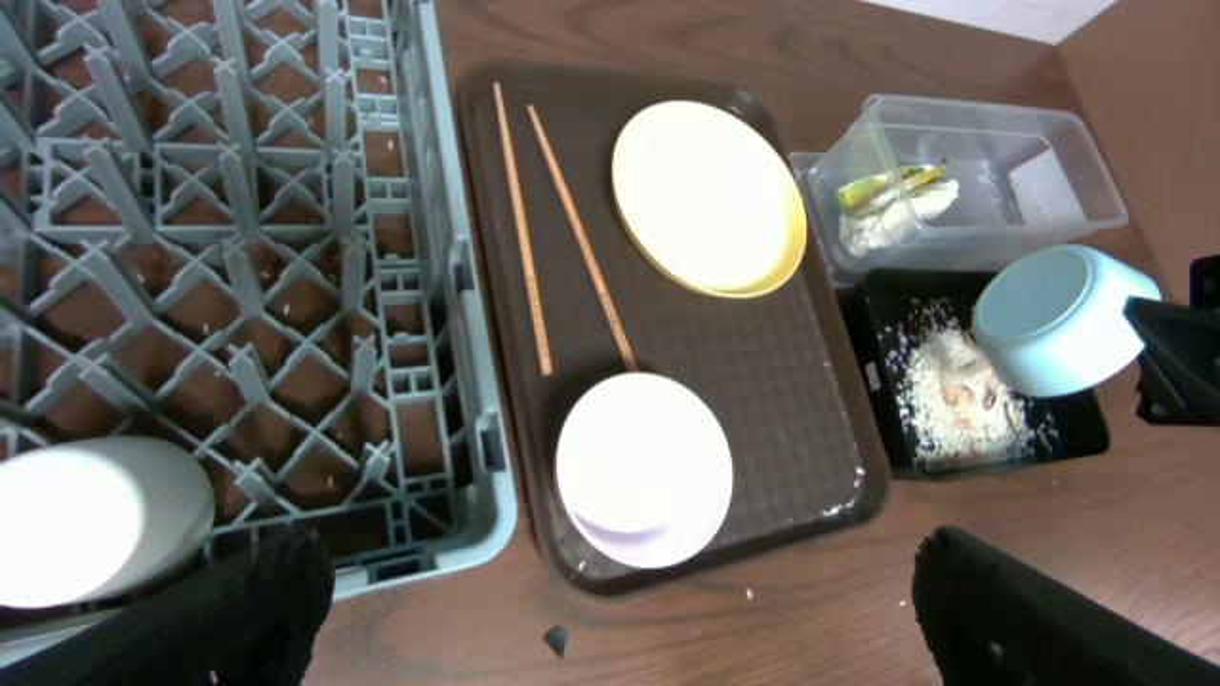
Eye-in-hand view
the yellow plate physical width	18.7cm
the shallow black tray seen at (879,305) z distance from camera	57.7cm
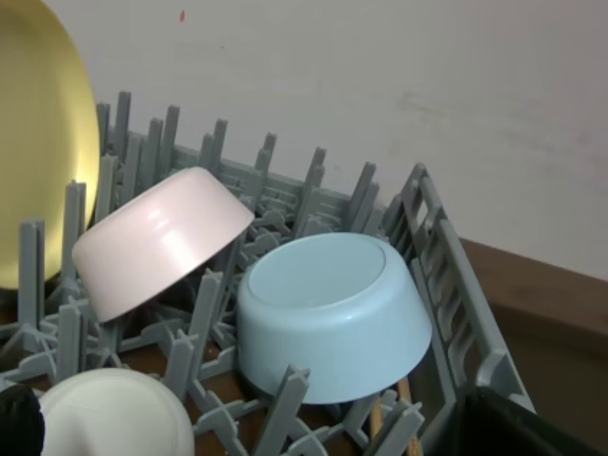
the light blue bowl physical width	10.7cm
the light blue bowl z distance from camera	23.8cm
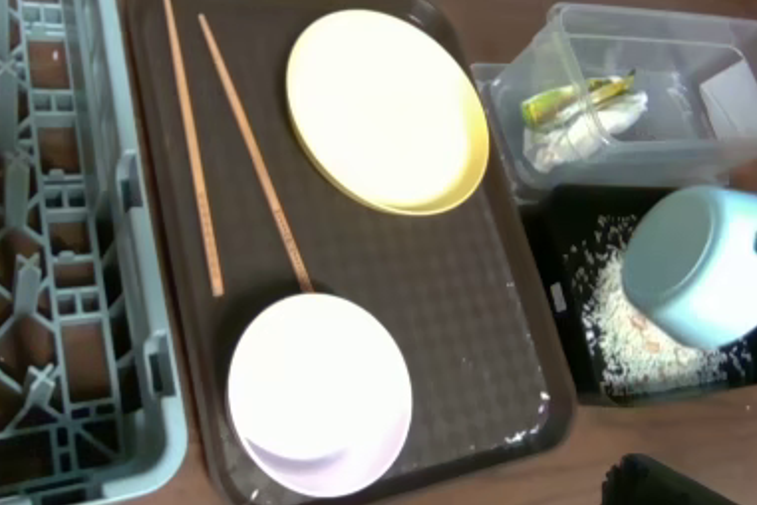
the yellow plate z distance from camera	54.0cm
